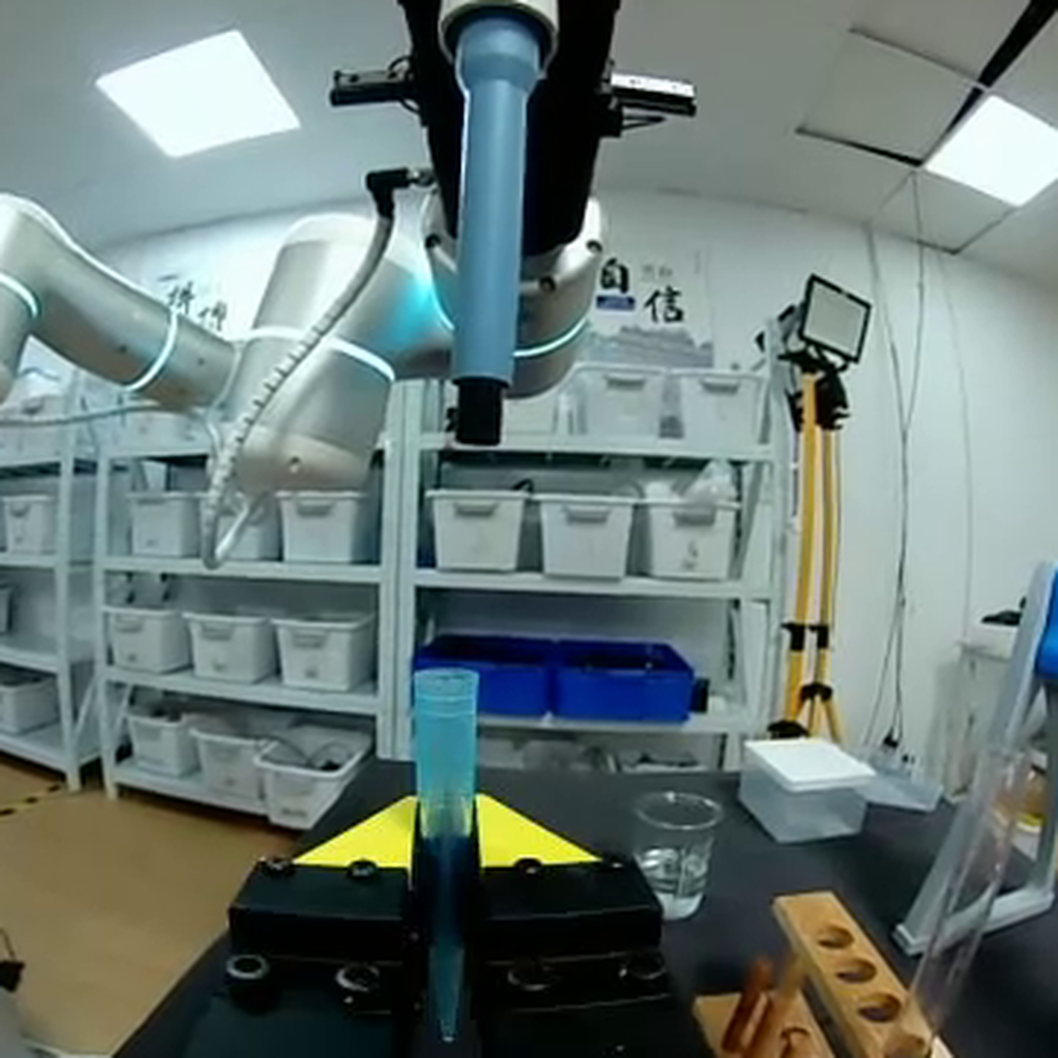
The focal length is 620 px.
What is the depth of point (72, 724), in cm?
212.7
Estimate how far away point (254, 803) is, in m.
1.990
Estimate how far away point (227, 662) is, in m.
2.037
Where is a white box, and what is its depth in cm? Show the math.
Location: (474, 521)
Endpoints: (436, 530), (518, 530)
Span in pixels = 518 − 436 = 82 px
Physical span ≈ 24.2 cm
Distance from the camera = focal length × physical span / span in pixels = 620 × 24.2 / 82 = 183.0 cm
